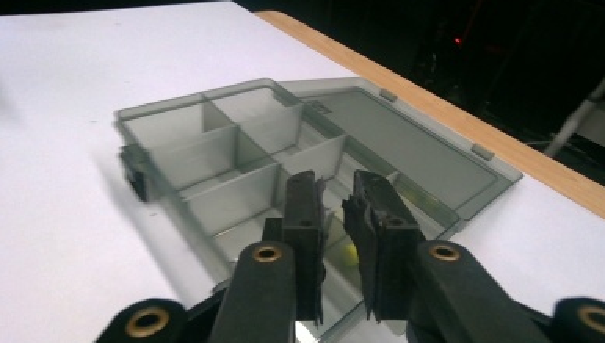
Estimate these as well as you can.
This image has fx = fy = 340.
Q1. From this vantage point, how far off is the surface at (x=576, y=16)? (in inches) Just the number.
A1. 56.4

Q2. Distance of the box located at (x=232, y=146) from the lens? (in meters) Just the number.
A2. 0.248

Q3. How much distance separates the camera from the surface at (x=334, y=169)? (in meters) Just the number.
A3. 0.267

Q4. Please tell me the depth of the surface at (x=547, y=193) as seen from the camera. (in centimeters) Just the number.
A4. 30.4

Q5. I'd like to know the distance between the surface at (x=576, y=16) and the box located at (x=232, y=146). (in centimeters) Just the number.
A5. 180.8

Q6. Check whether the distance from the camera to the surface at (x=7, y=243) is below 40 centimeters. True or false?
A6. true

